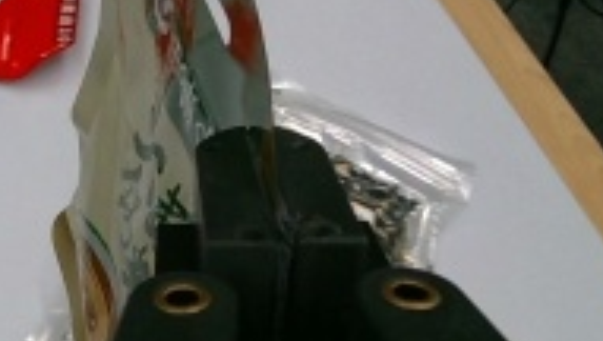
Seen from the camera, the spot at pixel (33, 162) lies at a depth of 342 mm.
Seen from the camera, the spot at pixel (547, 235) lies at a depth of 448 mm.
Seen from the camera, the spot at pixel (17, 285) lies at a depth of 311 mm.
